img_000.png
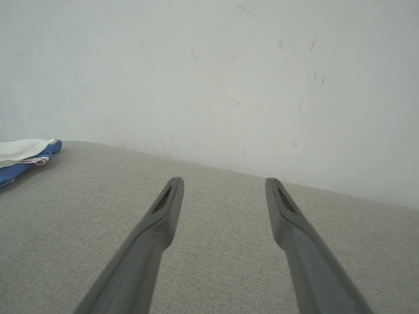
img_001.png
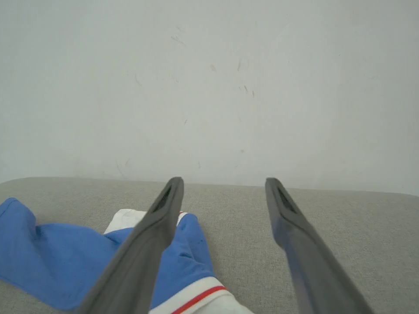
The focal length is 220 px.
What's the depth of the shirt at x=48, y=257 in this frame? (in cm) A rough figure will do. About 27 cm.
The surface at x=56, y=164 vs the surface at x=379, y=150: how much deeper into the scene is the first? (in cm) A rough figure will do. About 26 cm.
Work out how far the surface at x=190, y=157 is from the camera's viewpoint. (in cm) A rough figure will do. About 63 cm.
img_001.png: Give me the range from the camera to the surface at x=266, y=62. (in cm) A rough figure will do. About 50 cm.
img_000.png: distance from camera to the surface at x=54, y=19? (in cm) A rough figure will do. About 65 cm.
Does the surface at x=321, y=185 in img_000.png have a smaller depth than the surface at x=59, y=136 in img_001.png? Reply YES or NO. YES.
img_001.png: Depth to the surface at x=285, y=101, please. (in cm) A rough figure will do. About 52 cm.
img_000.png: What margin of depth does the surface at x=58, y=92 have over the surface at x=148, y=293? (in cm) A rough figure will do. About 71 cm.
